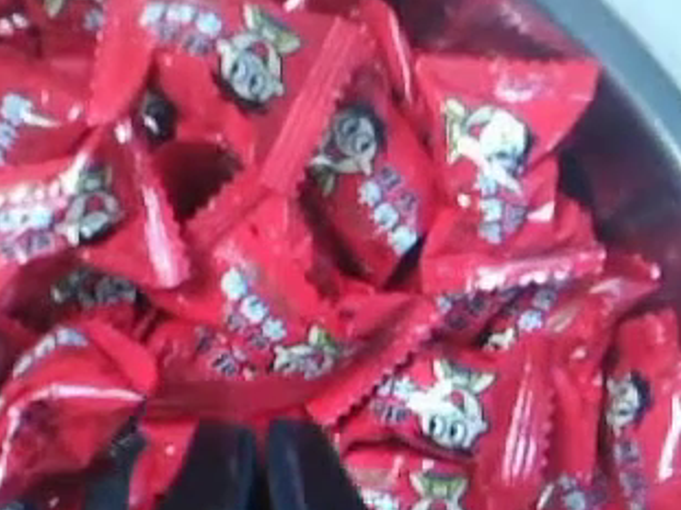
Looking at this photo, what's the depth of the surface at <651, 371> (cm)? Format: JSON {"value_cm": 19.6}
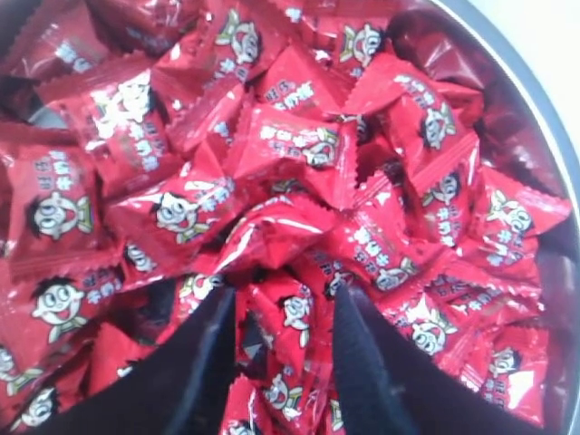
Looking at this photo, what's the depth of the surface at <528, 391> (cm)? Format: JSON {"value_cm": 15.3}
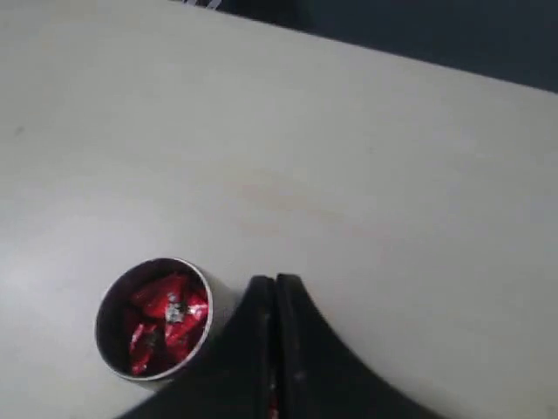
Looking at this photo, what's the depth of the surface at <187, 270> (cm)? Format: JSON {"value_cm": 25.6}
